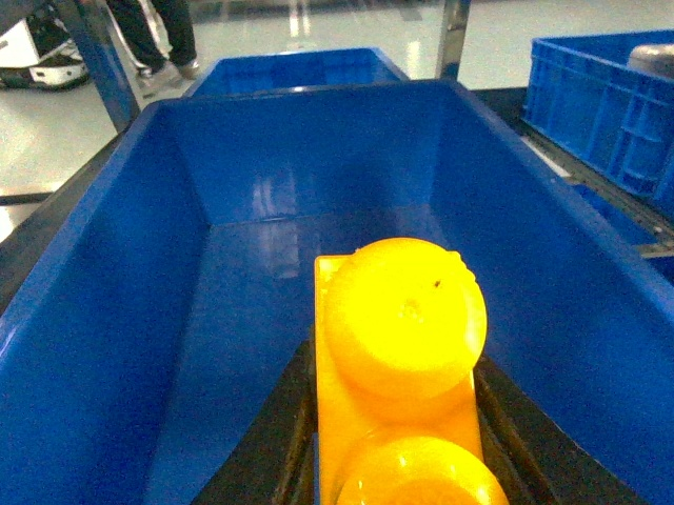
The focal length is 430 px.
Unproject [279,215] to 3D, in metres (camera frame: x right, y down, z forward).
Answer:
(-0.090, -0.063, 0.580)

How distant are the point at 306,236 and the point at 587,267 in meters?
0.357

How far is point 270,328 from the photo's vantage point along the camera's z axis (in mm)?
441

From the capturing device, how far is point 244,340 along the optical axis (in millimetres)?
431

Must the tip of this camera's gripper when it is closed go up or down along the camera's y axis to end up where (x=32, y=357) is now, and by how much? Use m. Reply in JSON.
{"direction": "down", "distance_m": 0.027}

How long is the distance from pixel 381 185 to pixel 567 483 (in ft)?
1.712

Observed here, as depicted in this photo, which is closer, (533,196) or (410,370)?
(410,370)

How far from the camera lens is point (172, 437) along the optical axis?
1.159ft

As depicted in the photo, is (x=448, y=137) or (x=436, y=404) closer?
(x=436, y=404)

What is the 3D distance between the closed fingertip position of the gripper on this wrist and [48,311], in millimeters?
224

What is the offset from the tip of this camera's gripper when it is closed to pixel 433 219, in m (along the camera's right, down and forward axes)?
(0.107, -0.079, 0.467)

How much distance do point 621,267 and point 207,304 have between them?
1.275 feet

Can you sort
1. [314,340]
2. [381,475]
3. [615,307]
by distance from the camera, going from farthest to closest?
[615,307] → [314,340] → [381,475]

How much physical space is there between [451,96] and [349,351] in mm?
476

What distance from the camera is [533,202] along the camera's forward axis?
320mm

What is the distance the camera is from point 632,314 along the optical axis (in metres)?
0.227

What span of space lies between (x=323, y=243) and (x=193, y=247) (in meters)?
0.157

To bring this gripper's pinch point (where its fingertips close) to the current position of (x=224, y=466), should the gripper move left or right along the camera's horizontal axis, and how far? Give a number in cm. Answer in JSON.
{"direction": "left", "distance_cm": 2.7}

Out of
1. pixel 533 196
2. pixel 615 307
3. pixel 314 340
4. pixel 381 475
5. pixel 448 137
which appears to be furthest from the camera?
pixel 448 137

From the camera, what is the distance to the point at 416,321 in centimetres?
6.8

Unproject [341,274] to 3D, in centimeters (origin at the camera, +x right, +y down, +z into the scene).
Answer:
(-0.1, 0.2, 7.5)

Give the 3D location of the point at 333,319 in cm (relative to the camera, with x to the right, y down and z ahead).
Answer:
(-0.2, 1.0, 7.3)

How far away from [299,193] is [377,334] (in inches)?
20.11

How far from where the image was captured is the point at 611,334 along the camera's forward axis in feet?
0.800

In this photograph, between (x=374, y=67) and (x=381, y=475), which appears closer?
(x=381, y=475)

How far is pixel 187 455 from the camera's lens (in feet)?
1.119

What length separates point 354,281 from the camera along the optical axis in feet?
0.238
